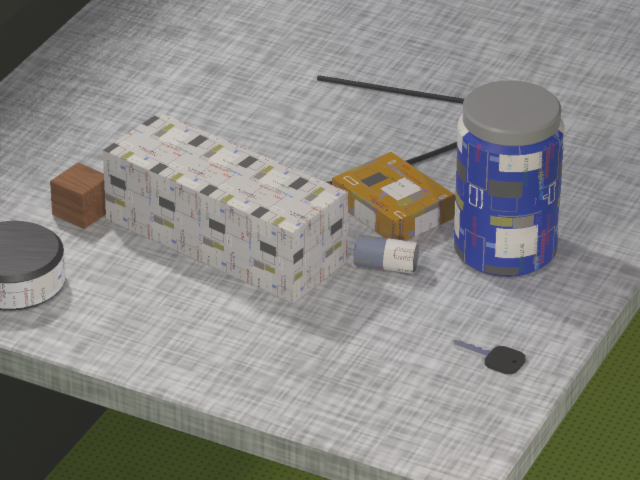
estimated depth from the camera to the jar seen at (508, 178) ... 2.3 metres.
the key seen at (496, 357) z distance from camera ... 2.2 metres.
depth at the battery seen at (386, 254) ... 2.3 metres.
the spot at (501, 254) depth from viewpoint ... 2.3 metres.
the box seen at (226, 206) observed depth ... 2.3 metres.
